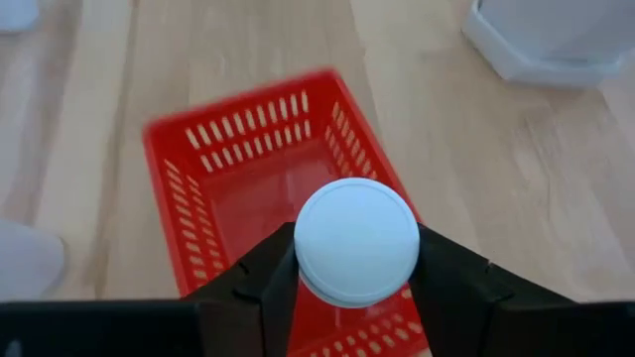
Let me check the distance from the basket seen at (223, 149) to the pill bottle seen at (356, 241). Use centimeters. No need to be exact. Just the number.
14
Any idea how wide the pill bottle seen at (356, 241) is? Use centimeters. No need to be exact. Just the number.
3
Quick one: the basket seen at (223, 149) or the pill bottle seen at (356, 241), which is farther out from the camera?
basket
